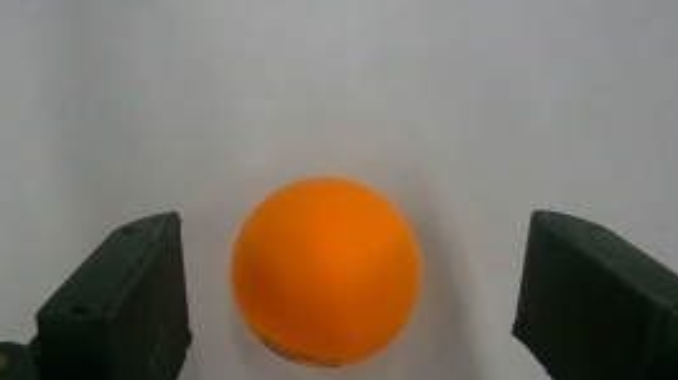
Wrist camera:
Not the length, the width: how wide is the orange ball at x=324, y=246? Reply in plain English.
=> I'd put it at 3.7 centimeters.
Depth of the orange ball at x=324, y=246 from the viewer? Reply in plain English.
=> Roughly 10.3 centimeters.
